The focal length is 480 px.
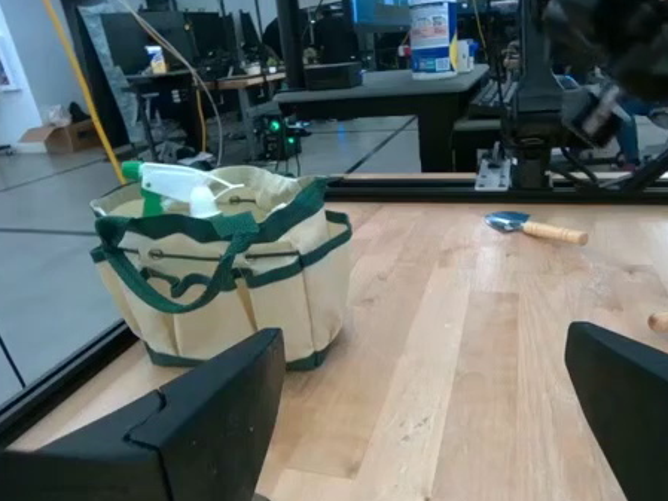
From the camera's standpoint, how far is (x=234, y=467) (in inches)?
3.18

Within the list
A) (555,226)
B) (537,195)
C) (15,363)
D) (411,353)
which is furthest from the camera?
(15,363)

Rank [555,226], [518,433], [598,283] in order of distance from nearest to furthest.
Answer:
[518,433] < [598,283] < [555,226]

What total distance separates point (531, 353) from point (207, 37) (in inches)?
196.77

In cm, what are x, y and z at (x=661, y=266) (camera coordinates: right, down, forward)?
(34.6, 1.7, 47.7)

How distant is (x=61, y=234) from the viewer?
11.843 feet

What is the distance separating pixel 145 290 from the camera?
0.34 metres

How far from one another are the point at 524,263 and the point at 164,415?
1.684 ft

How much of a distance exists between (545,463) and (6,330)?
267.5 centimetres

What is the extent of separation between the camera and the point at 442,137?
1.07m

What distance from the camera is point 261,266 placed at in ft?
1.08

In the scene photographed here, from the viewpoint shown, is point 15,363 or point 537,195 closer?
point 537,195

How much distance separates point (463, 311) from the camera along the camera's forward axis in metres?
0.45

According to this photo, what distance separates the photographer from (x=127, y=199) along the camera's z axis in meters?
0.42

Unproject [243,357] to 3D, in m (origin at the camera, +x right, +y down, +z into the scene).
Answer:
(-0.016, 0.020, 0.090)

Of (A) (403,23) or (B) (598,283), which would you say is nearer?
(B) (598,283)

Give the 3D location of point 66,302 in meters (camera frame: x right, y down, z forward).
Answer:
(-1.357, 0.266, 2.566)

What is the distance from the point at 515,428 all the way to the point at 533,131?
50.1cm

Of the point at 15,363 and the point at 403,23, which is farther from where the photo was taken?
the point at 15,363

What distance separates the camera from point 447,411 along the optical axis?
33.2cm

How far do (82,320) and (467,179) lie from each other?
2.16m

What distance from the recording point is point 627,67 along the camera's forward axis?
0.36 metres

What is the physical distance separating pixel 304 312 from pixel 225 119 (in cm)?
462.6
